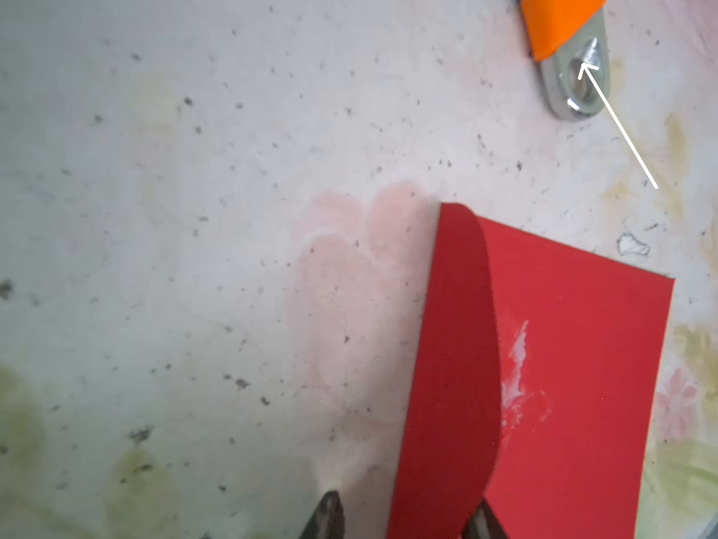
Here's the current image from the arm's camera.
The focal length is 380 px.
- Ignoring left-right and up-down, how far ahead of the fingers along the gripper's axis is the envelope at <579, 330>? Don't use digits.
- Five centimetres.
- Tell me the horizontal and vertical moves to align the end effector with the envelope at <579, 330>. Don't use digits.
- Right: six centimetres; up: two centimetres.
